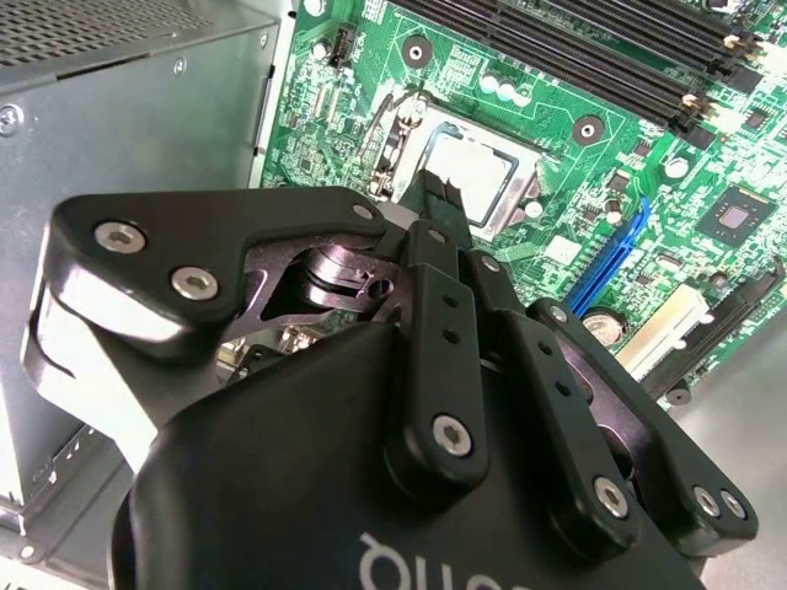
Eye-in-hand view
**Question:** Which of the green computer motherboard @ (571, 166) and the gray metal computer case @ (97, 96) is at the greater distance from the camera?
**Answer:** The green computer motherboard

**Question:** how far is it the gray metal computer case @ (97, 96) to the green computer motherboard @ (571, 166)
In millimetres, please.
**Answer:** 171 millimetres

